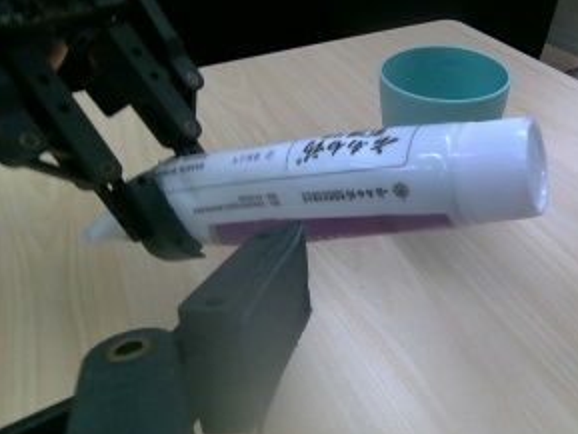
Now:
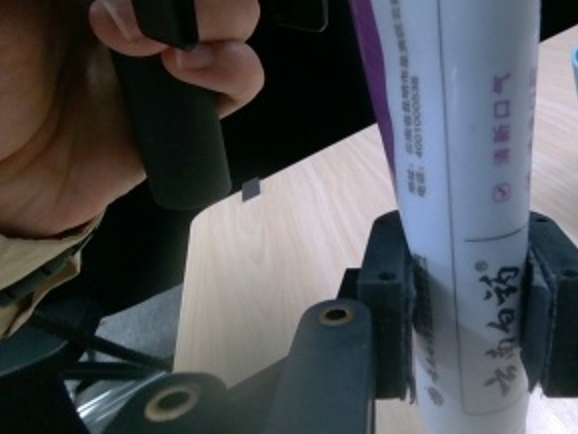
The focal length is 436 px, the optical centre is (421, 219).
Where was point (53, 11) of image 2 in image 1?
out of view
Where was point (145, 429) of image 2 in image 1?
on the gripper
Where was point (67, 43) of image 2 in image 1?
out of view
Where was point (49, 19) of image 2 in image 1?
out of view
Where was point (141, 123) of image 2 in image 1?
out of view
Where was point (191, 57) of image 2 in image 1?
out of view
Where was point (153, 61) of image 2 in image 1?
out of view
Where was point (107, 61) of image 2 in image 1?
out of view
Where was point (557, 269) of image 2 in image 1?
on the gripper
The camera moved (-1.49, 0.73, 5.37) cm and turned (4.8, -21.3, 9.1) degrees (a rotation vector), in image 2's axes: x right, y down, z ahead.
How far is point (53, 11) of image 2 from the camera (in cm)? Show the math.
Match in image 1: out of view, so can't triangulate
Depth by eye ≈ 12.5 cm
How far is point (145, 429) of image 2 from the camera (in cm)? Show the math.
Match in image 1: it moves with the camera, so can't triangulate
Depth by eye ≈ 5.2 cm
